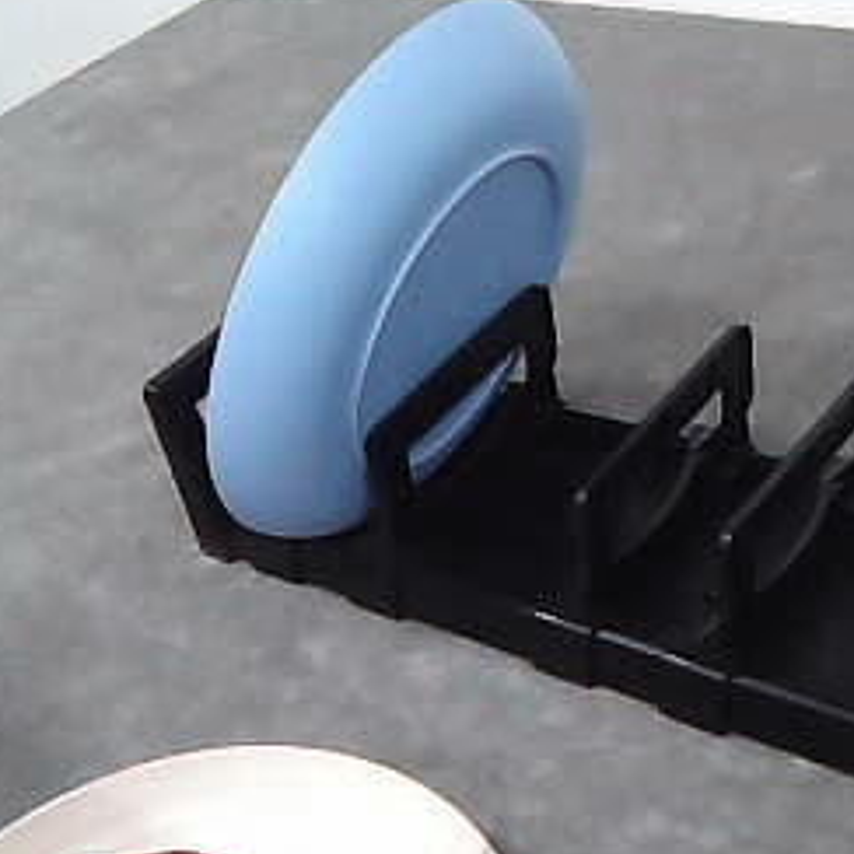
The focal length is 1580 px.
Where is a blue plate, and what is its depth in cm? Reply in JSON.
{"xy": [428, 197], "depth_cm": 48.1}
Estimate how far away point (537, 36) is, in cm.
51.7
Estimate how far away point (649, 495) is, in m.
0.536
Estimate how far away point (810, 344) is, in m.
0.650
